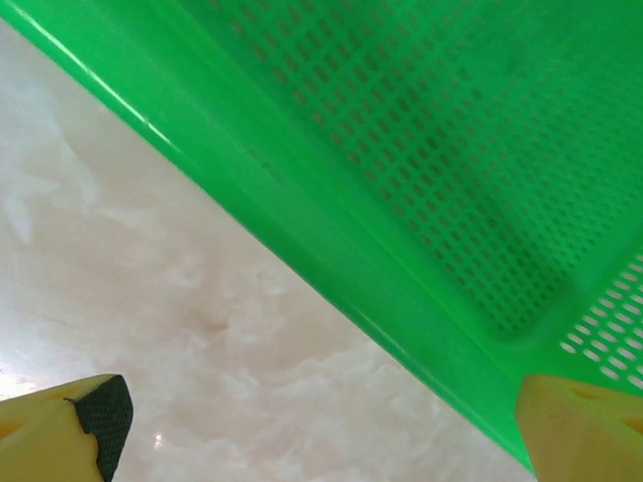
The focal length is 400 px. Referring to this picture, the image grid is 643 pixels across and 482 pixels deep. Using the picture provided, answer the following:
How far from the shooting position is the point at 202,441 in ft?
0.63

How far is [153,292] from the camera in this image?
0.17 meters

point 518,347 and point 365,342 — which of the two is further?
point 518,347

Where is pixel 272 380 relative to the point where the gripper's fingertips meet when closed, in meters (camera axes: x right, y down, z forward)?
(-0.025, 0.032, 0.104)

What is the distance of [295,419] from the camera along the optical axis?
208mm

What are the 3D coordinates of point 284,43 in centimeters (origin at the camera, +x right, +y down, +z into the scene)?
(-1.5, -8.1, 15.7)

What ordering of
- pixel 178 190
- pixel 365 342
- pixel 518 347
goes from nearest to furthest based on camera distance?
pixel 178 190
pixel 365 342
pixel 518 347

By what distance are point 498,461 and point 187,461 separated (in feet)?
0.69

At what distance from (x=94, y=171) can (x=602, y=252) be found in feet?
0.93

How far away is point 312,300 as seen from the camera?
7.61 inches

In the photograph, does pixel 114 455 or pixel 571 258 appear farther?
pixel 571 258

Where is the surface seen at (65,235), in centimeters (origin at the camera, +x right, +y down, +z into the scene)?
(-9.8, -0.4, 15.1)

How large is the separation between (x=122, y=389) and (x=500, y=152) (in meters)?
0.20

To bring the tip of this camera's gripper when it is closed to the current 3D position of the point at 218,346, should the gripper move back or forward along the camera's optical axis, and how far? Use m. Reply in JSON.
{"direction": "forward", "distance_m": 0.090}

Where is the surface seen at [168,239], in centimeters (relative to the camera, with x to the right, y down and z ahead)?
(-6.4, -0.2, 16.4)

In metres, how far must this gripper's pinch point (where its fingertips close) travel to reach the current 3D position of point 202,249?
0.10

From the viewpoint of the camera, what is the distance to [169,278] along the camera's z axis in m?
0.17

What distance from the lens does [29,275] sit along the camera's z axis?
5.90 inches

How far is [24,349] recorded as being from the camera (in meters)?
0.16

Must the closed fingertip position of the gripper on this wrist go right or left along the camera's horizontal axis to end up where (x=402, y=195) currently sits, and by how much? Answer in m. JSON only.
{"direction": "right", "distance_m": 0.038}

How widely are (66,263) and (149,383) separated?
63mm

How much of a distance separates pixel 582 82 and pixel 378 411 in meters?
0.21

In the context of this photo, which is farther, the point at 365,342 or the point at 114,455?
the point at 365,342

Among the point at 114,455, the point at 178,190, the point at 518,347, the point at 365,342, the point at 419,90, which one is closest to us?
the point at 114,455

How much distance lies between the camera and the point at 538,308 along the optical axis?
24.0 centimetres

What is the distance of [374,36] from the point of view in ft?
0.55

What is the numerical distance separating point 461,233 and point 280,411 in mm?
132
